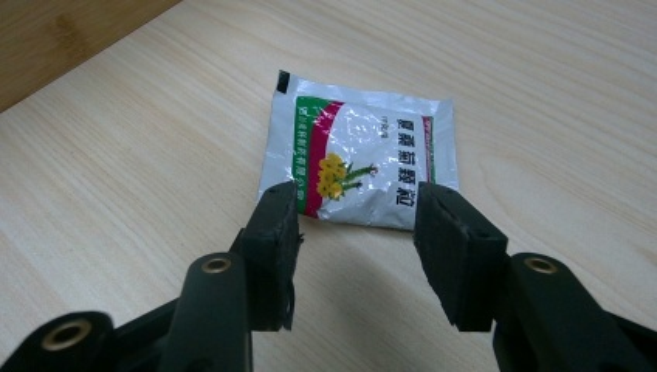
In camera coordinates, the sachet @ (360, 158) has a depth of 5.3 inches.
In camera coordinates, the spot at pixel (140, 251) has a depth of 5.1 inches.
The 3D distance between the sachet @ (360, 158) and the spot at pixel (270, 250) comes to 2.9 inches.
Seen from the camera, the spot at pixel (507, 31) lies at a depth of 7.5 inches.
From where the picture was taken, the spot at pixel (369, 58) is about 7.1 inches away.
Given the spot at pixel (474, 33) and the spot at pixel (194, 129), the farther one from the lens is the spot at pixel (474, 33).
